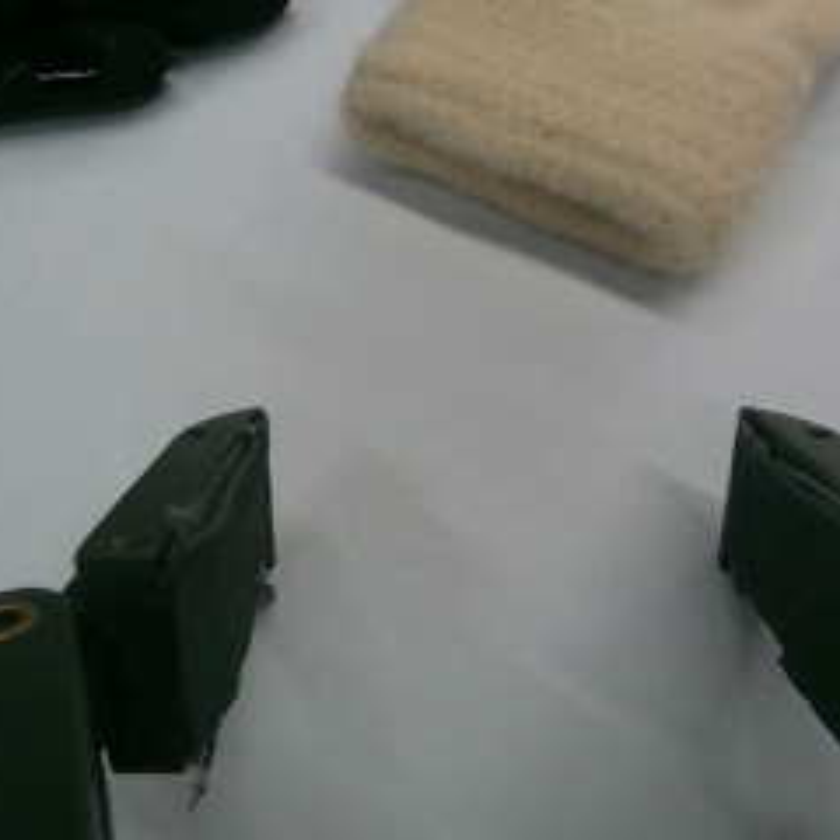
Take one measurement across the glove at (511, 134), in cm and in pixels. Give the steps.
True size ~ 7.5 cm
Opposite edges: (355, 134), (789, 134)
Size in the image = 789 - 355 = 434 px
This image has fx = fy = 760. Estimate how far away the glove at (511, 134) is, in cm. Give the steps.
Distance = focal length * true size / size in the image = 760 * 7.5 / 434 = 13.1 cm
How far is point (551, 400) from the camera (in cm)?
11.9
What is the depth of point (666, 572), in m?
0.105
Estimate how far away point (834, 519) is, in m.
0.070
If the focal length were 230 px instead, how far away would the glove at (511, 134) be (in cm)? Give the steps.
Distance = focal length * true size / size in the image = 230 * 7.5 / 434 = 4.0 cm
